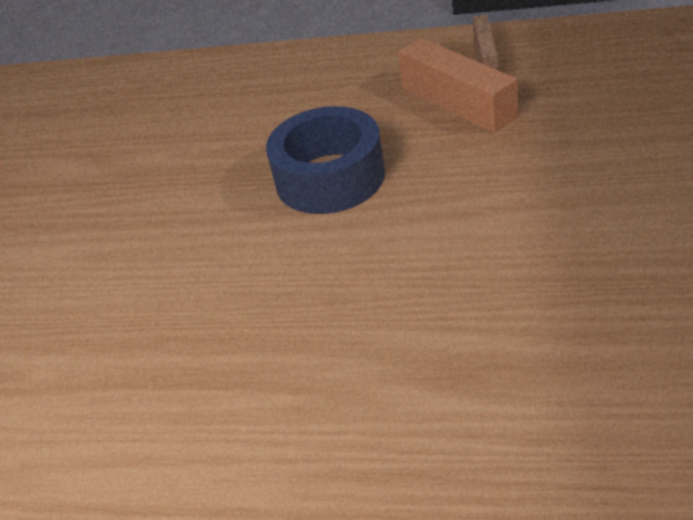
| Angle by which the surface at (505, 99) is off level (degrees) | 90 |
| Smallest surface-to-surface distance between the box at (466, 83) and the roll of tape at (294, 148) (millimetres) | 100 |
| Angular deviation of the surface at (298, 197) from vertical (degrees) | 0 |
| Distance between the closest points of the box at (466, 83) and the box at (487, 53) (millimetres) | 20 |
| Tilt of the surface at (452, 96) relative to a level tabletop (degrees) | 90 |
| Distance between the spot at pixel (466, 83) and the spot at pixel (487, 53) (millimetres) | 70 |
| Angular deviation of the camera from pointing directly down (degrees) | 47 |
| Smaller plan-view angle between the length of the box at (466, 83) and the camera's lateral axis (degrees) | 51 |
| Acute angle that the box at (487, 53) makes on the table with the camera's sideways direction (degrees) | 90 |
